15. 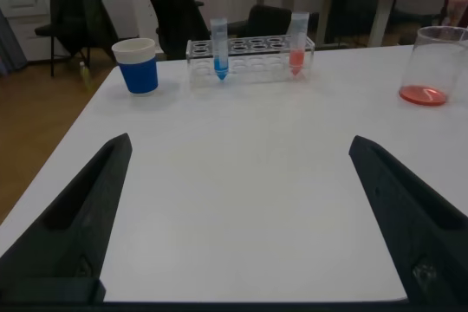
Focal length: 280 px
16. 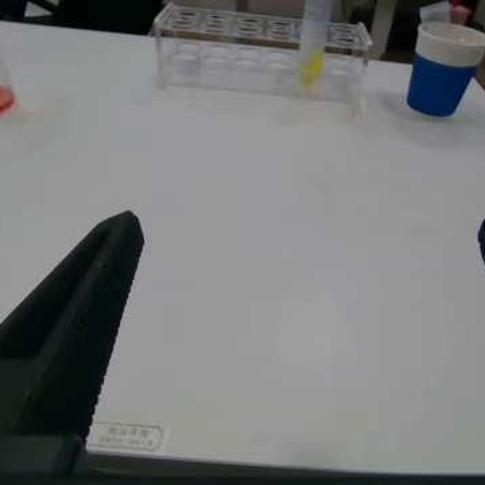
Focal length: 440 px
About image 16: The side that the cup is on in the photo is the right.
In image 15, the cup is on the left.
